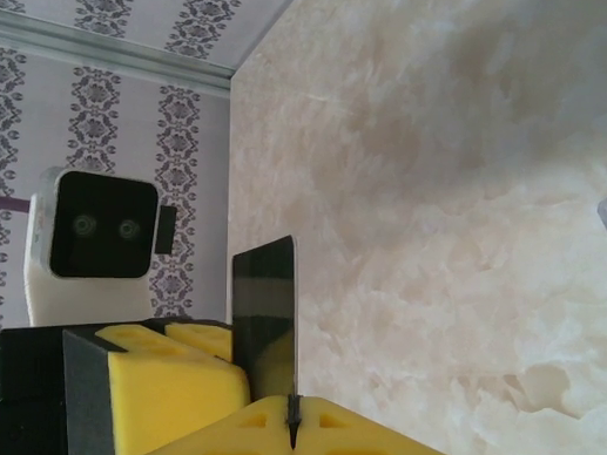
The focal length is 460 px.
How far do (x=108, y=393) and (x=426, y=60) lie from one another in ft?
1.079

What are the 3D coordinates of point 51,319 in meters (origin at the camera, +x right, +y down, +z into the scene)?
(-0.100, 0.037, 0.179)

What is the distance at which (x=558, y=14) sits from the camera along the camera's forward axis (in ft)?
0.875

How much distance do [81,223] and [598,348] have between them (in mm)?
247

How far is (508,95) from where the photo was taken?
29.1cm

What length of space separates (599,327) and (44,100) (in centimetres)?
74.7

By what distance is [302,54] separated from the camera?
0.548m

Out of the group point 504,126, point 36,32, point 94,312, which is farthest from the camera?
point 36,32

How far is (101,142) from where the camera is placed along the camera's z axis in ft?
2.360

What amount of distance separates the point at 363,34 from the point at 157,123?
0.444 meters

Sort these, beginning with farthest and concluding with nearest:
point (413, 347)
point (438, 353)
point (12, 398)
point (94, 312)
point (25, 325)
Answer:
point (25, 325)
point (413, 347)
point (438, 353)
point (94, 312)
point (12, 398)

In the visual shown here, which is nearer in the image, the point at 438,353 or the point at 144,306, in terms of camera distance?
the point at 144,306

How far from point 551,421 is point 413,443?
22.2 cm

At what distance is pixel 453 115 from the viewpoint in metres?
0.329

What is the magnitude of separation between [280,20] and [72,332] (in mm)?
562

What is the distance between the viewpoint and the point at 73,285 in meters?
0.182

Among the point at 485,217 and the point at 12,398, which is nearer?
the point at 12,398

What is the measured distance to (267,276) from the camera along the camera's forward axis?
0.367ft

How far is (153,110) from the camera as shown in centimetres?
76.8

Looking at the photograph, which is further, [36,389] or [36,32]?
[36,32]

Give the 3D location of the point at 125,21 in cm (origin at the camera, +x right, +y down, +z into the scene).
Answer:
(-26.3, -30.3, 68.2)

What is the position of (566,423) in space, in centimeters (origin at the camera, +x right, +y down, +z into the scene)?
(13.7, 10.3, 23.8)

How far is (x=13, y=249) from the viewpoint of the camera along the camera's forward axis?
2.087 feet
